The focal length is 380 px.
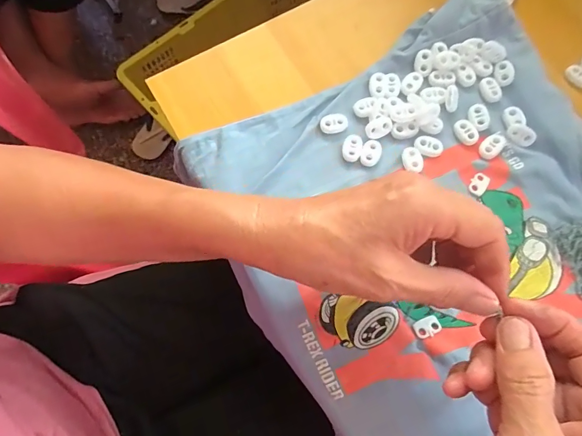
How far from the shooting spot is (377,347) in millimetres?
270

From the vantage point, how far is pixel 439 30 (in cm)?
33.0

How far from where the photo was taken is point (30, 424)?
0.947ft

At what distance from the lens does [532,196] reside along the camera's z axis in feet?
0.983

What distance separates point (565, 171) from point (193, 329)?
36.2 centimetres

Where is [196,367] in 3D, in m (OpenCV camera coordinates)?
(-0.096, 0.152, 0.389)

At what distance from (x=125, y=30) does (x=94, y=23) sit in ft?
0.239

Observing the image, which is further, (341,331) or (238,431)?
(238,431)

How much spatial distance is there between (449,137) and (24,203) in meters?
0.309

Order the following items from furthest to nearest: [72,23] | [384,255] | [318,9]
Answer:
1. [72,23]
2. [318,9]
3. [384,255]

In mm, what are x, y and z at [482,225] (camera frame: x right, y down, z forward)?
(95, 4, 190)

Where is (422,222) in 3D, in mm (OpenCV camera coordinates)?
(63, 2, 184)

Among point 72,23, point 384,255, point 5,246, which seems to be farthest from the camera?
point 72,23

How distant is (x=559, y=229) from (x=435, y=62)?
0.166m

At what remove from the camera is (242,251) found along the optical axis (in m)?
0.212

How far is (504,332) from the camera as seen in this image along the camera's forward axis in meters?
0.201

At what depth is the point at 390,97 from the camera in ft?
1.048

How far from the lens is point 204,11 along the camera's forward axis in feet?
2.346

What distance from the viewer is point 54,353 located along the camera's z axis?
34.5cm

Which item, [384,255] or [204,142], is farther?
[204,142]

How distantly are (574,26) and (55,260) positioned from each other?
18.74 inches

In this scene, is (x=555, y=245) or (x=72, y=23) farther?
(x=72, y=23)

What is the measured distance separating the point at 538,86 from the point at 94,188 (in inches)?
13.59
